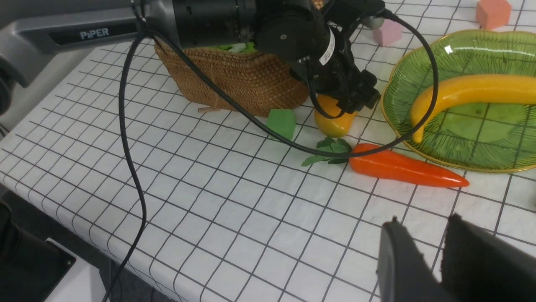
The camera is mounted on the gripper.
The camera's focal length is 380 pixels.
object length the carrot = 13.9 cm
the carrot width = 3.2 cm
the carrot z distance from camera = 48.2 cm
